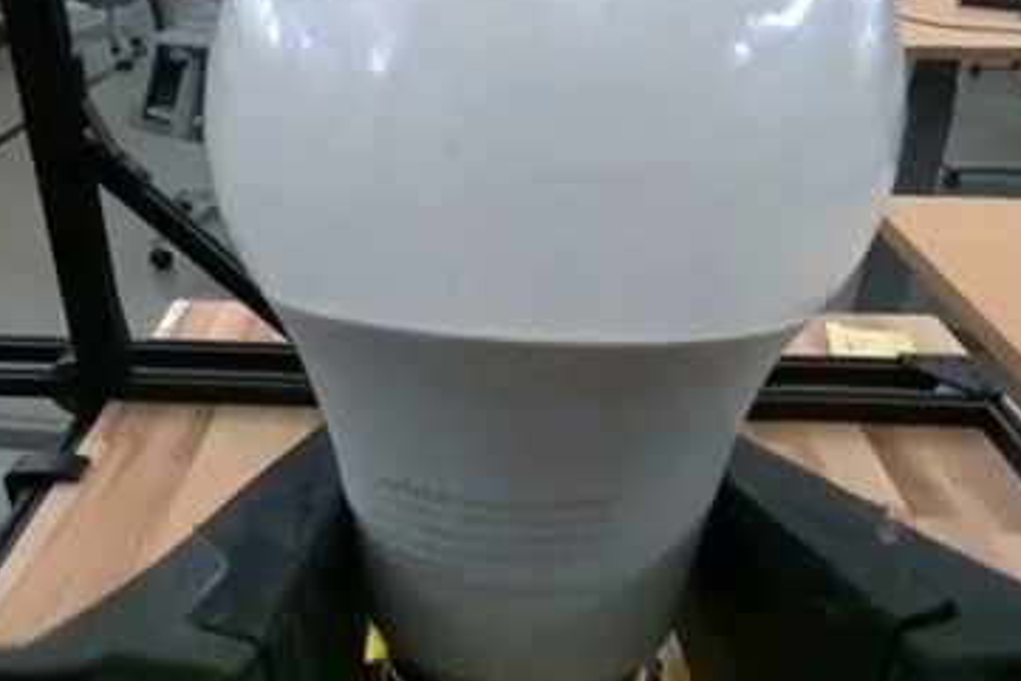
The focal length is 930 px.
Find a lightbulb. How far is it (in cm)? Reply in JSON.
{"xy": [552, 100], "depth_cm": 6.0}
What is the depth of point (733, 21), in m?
0.061
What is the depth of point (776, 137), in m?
0.063
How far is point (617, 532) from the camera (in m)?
0.075
